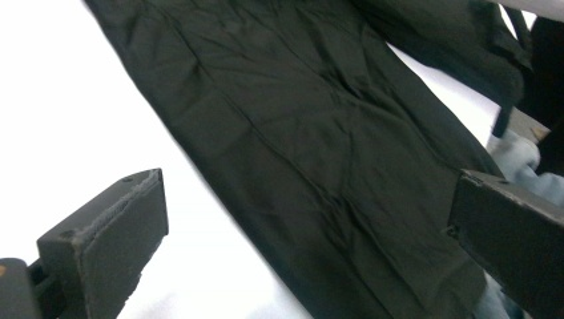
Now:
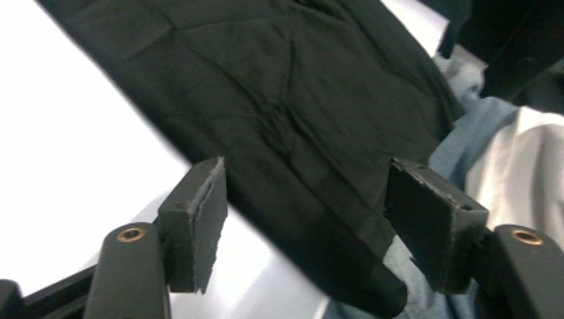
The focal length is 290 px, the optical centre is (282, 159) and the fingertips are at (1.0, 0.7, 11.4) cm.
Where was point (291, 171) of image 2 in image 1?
[350, 268]
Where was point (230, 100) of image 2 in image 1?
[298, 194]
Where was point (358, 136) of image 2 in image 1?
[412, 230]
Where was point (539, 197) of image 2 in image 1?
out of view
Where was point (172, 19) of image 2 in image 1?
[250, 117]
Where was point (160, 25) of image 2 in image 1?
[241, 124]
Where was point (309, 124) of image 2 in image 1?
[366, 217]
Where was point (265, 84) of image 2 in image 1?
[327, 177]
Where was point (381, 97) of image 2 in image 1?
[433, 190]
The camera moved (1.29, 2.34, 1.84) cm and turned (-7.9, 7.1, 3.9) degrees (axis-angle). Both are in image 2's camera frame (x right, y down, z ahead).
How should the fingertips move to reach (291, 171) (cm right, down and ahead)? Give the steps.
Same point in image 1: (350, 268)
Lens distortion: small
With the camera's turn undone = (350, 268) rotated by (7.9, -7.1, -3.9) degrees = (317, 219)
Parallax in y = 219 - 171 = 48 px
Pixels from centre = 219 - 159 = 60 px
Depth = (focal length * move down - pixels from centre * move ahead) / parallax = (290 * 2.34 - 60 * 1.84) / 48 = (678.6 - 110.4) / 48 = 568.2 / 48 = 11.8 cm
Right of the camera = (x - centre x) * depth / focal length = (291 - 282) * 11.8 / 290 = 0.4 cm
Down from the camera = (y - centre y) * depth / focal length = (171 - 159) * 11.8 / 290 = 0.5 cm
Offset = (right, down, depth) - fingertips = (0.4, 0.5, 11.8) - (1.0, 0.7, 11.4) = (-0.6, -0.2, 0.4) cm
Would closing now pinch that exact spot? maybe
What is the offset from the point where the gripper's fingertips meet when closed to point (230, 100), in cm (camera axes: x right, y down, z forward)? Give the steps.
Same point in image 1: (298, 194)
Lens distortion: small
With the camera's turn undone = (298, 194) rotated by (7.9, -7.1, -3.9) degrees = (263, 154)
Parallax in y = 154 - 100 = 54 px
Pixels from centre = 154 - 159 = -5 px
Depth = (focal length * move down - pixels from centre * move ahead) / parallax = (290 * 2.34 - (-5) * 1.84) / 54 = (678.6 - (-9.2)) / 54 = 687.8 / 54 = 12.7 cm
Right of the camera = (x - centre x) * depth / focal length = (230 - 282) * 12.7 / 290 = -2.3 cm
Down from the camera = (y - centre y) * depth / focal length = (100 - 159) * 12.7 / 290 = -2.6 cm
Offset = (right, down, depth) - fingertips = (-2.3, -2.6, 12.7) - (1.0, 0.7, 11.4) = (-3.3, -3.3, 1.3) cm
Would closing now pinch that exact spot? no
